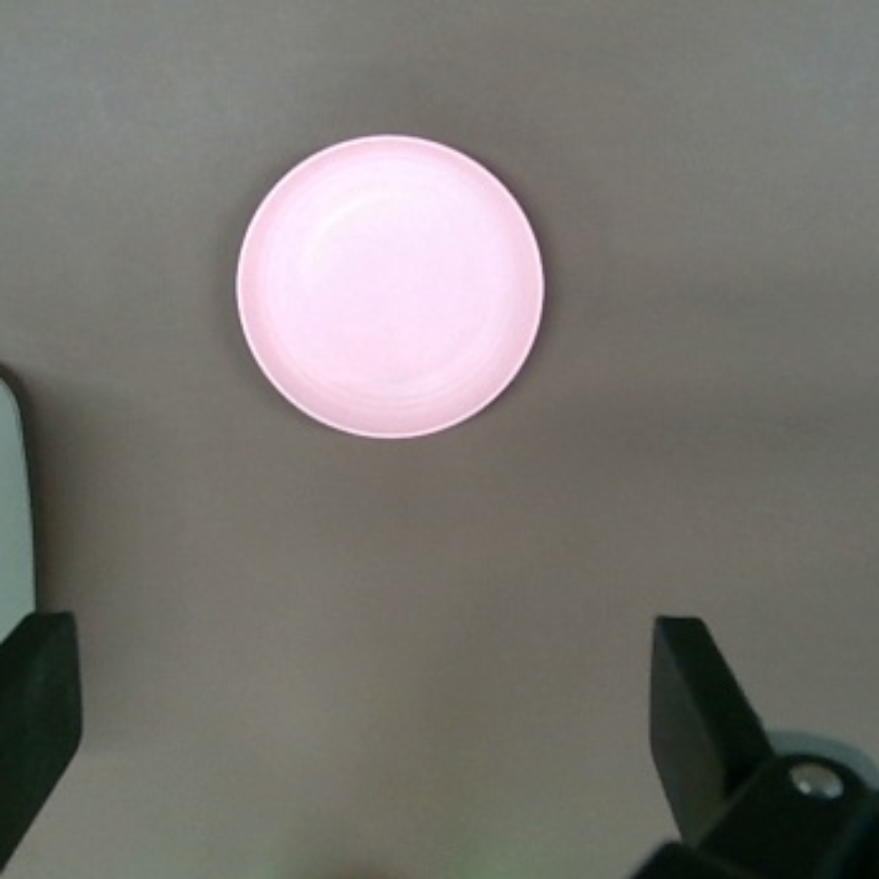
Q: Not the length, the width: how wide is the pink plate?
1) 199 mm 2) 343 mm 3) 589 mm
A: 1) 199 mm
